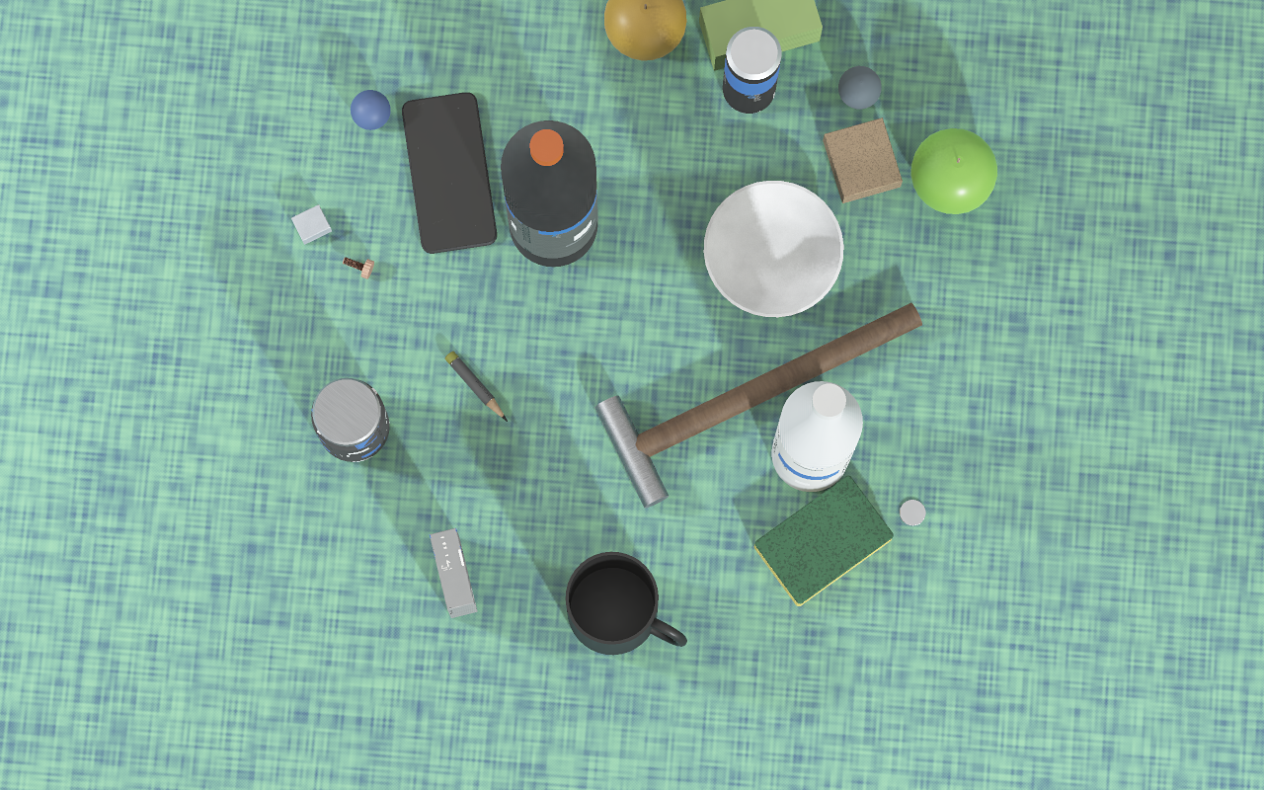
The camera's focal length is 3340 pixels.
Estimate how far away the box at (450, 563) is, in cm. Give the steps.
Physical size ~ 8.1 cm
Endpoints: (443, 532), (463, 614)
Size in the image = sqrt((463 - 443)**2 + (614 - 532)**2) = 84 px
Depth = focal length * physical size / size in the image = 3340 * 8.1 / 84 = 322.1 cm
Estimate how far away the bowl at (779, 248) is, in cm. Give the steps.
Physical size ~ 13.6 cm
Endpoints: (704, 248), (842, 248)
Size in the image = 842 - 704 = 138 px
Depth = focal length * physical size / size in the image = 3340 * 13.6 / 138 = 329.2 cm
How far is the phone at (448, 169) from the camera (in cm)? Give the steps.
Physical size ~ 15.7 cm
Endpoints: (437, 96), (460, 249)
Size in the image = sqrt((460 - 437)**2 + (249 - 96)**2) = 155 px
Depth = focal length * physical size / size in the image = 3340 * 15.7 / 155 = 338.3 cm
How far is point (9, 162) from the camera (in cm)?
331.2
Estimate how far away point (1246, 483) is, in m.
3.259
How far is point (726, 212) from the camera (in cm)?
328.2
